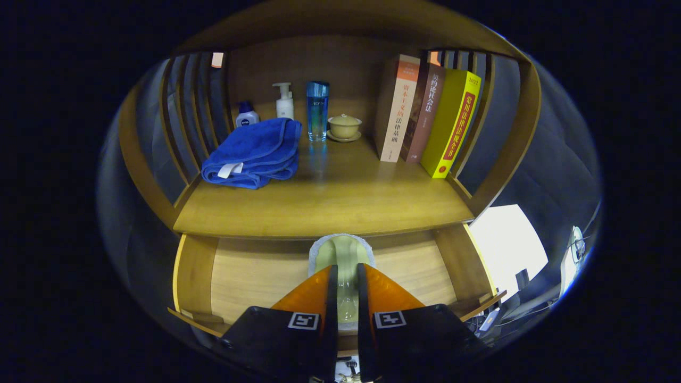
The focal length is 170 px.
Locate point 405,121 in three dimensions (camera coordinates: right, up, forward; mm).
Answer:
(116, 171, 292)

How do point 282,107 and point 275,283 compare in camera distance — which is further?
point 282,107

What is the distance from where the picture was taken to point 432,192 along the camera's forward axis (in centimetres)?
29.9

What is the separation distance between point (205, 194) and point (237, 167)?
0.098 meters

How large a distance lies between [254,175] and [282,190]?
0.186 feet

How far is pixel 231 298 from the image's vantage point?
21.9 centimetres

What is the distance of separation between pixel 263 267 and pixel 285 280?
54 mm

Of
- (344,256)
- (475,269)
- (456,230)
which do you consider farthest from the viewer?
(456,230)

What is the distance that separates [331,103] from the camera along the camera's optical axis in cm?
39.5

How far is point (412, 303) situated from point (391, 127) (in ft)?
1.070

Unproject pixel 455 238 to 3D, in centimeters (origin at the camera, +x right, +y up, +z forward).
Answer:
(21.8, -9.1, 28.6)

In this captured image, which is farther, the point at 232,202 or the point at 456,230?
the point at 456,230

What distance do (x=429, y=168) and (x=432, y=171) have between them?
1.4 centimetres

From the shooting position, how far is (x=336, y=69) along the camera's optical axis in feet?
1.037

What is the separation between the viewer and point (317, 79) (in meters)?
0.334

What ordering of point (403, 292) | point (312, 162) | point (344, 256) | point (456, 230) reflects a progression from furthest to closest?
point (312, 162) → point (456, 230) → point (344, 256) → point (403, 292)

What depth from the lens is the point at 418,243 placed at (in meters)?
0.349

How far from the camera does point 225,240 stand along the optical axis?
31.0cm

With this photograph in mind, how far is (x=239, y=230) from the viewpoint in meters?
0.209

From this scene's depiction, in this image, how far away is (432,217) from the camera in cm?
25.3

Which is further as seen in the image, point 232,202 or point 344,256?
point 232,202

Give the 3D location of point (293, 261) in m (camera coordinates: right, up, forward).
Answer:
(-0.097, -0.137, 0.300)

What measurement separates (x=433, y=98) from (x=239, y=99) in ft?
1.553
